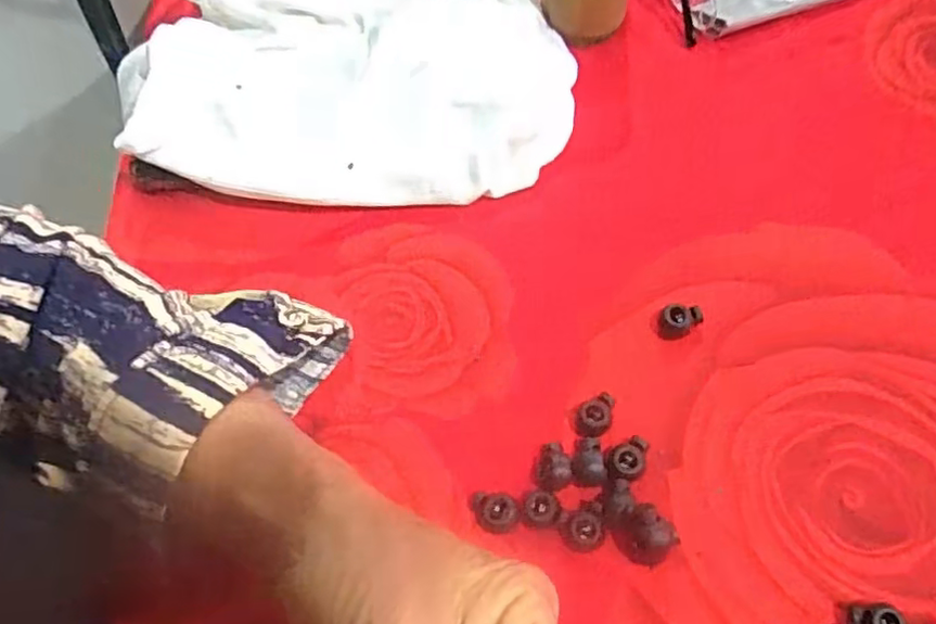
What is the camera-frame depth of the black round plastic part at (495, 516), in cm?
26.4
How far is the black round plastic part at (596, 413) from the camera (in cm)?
27.9
